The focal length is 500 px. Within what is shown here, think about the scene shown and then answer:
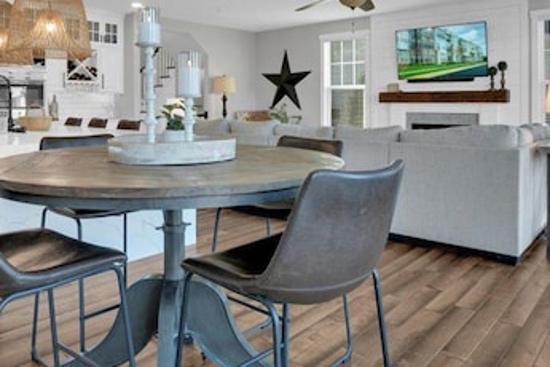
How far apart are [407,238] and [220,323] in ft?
7.77

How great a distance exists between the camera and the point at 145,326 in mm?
1809

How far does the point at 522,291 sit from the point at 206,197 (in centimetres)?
232

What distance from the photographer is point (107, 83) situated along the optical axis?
23.3ft

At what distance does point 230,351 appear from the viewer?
170cm

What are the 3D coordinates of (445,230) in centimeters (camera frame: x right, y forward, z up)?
(119, 356, -31)

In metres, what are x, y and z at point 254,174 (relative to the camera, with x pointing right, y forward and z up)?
(-0.06, 1.35, 0.03)

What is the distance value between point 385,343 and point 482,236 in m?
2.25

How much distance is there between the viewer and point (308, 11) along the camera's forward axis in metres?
7.17

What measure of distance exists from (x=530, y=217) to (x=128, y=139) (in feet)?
9.37

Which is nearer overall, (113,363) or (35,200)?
(35,200)

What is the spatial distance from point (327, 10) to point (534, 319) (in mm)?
5580

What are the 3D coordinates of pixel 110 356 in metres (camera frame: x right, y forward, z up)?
(-0.56, 1.77, -0.58)

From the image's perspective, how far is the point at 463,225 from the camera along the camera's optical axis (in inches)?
137

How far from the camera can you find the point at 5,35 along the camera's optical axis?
10.8ft

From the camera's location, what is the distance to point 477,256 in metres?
3.47

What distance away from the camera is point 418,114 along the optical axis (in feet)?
23.8

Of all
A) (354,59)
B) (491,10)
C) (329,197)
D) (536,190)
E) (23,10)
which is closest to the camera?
(329,197)

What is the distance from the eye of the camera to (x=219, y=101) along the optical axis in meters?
8.63

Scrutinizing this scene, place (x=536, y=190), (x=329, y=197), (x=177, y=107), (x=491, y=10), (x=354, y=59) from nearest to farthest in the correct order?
(x=329, y=197) < (x=177, y=107) < (x=536, y=190) < (x=491, y=10) < (x=354, y=59)

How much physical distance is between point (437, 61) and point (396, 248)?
4215mm

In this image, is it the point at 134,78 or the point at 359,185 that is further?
the point at 134,78

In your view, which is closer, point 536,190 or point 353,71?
point 536,190
